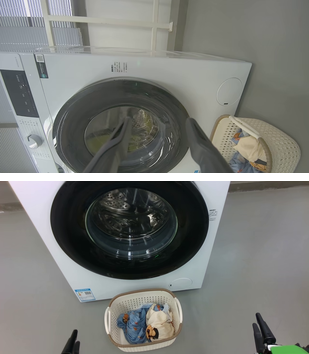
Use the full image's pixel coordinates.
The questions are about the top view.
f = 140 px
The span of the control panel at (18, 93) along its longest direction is 14 cm.
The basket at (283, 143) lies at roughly 33 cm from the camera.
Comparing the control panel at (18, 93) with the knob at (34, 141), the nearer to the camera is the control panel.
